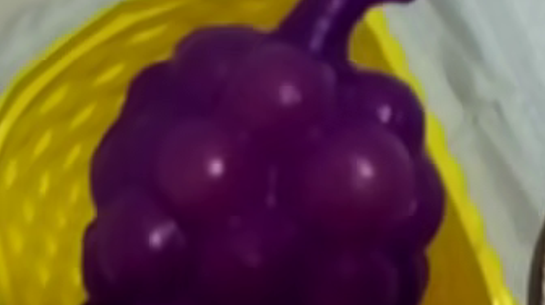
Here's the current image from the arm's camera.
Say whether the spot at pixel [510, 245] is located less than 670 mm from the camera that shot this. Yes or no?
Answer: yes
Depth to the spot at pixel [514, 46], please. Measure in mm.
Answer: 342 mm
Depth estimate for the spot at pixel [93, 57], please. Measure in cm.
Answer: 29.4 cm
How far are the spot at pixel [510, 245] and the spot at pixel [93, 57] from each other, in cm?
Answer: 23.5 cm
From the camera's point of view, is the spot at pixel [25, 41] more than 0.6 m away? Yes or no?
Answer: no
